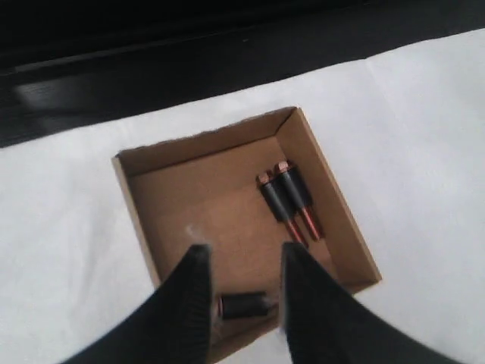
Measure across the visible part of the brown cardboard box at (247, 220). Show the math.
Physical size ≈ 13.8 cm
Edge pixels: (223, 128), (265, 289)
Apparent size = √((265 − 223)² + (289 − 128)²) = 166 px
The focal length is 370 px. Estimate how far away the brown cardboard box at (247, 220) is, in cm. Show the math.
Distance = focal length × physical size ÷ apparent size = 370 × 13.8 ÷ 166 = 30.8 cm
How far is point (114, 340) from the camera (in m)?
0.068
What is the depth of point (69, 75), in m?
0.354
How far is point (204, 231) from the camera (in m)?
0.310
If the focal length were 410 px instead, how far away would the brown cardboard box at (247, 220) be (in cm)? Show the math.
Distance = focal length × physical size ÷ apparent size = 410 × 13.8 ÷ 166 = 34.1 cm
